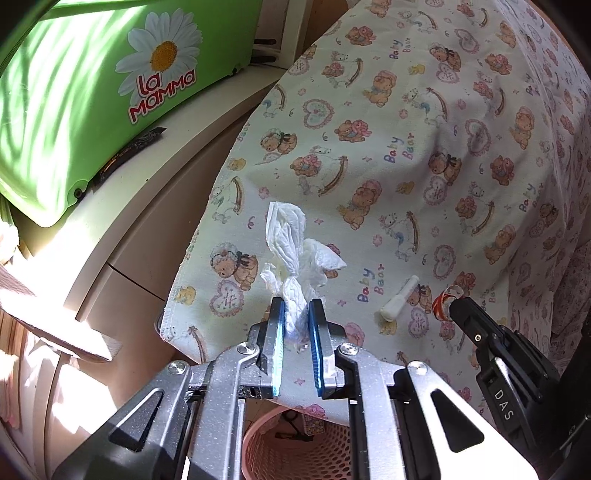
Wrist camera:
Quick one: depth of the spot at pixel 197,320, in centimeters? 15.2 centimeters
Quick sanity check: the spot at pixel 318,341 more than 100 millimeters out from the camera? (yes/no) no
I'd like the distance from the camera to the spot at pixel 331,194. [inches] 7.4 inches
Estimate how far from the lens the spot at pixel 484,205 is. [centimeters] 16.7 centimeters
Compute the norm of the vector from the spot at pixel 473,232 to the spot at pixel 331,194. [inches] 6.2 inches
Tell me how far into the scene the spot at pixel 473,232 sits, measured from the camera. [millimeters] 182 millimeters
